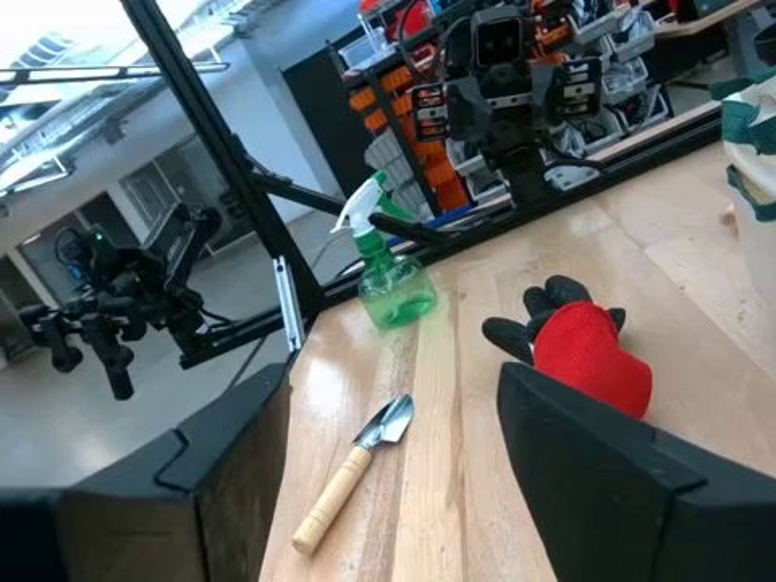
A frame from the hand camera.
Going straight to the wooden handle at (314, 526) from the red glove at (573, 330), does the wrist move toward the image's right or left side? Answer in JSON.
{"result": "left"}
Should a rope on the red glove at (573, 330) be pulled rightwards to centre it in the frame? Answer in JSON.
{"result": "no"}
